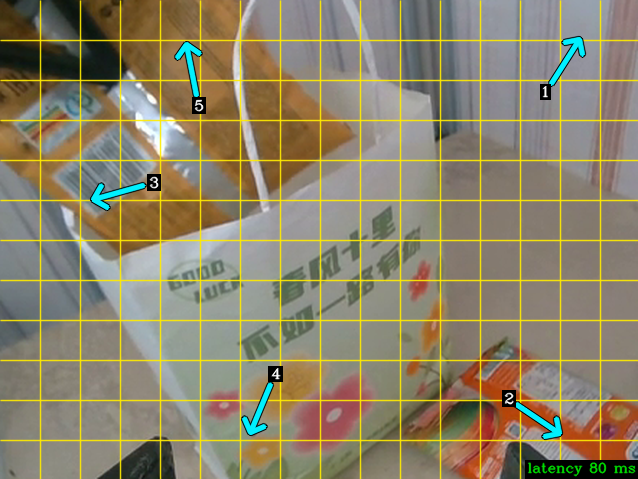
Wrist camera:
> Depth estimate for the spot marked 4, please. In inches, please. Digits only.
13.5
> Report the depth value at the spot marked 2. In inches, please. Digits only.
15.6
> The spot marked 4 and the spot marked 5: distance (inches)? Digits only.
8.8
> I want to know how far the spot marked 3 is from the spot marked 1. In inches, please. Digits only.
21.8
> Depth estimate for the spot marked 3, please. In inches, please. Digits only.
11.7
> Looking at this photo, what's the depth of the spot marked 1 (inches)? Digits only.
24.6
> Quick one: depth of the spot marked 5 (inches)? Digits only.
11.4
